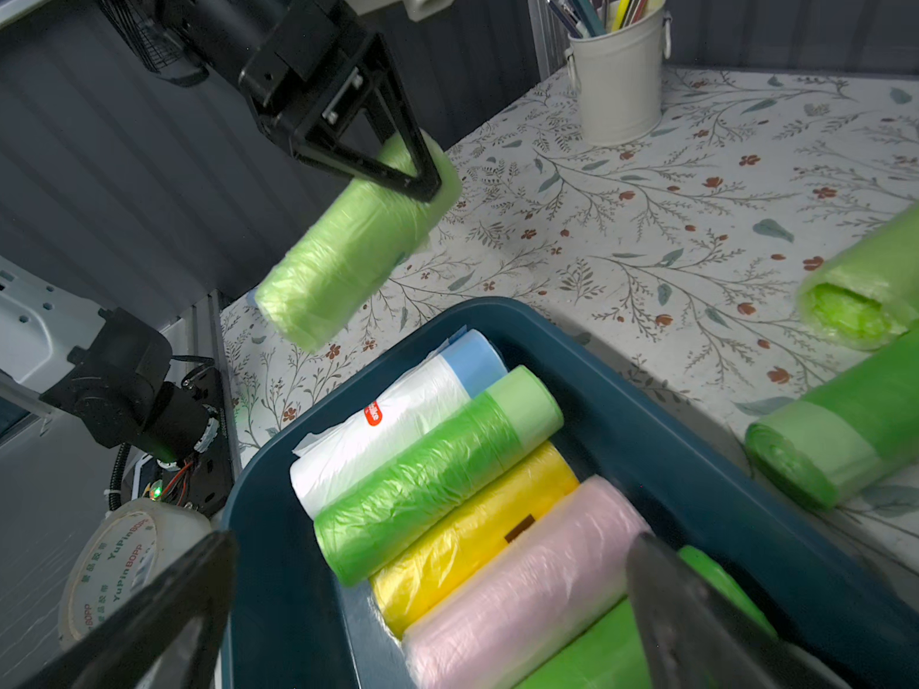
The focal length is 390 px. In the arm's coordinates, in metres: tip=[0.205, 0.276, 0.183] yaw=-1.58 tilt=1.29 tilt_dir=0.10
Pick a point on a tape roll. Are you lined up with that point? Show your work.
Tape roll: at (115, 559)
Spot straight below the gripper: (532, 655)
Error right in the picture ≈ -0.331 m
Error up in the picture ≈ 0.077 m
Picture right, in the arm's axes = (cos(yaw), sin(yaw)) = (cos(-1.58), sin(-1.58)) = (-0.009, -1.000)
Picture up, in the arm's axes = (-sin(yaw), cos(yaw)) = (1.000, -0.009)
Move = error right × picture right + error up × picture up = -0.331 × (-0.009, -1.000) + 0.077 × (1.000, -0.009) = (0.080, 0.330) m
New position = tip + move = (0.205, 0.276) + (0.080, 0.330) = (0.285, 0.606) m
Distance to move = √(0.080² + 0.330²) = 0.340 m
Lined up (within 0.02 m)? 0.340 ≥ 0.02, so no
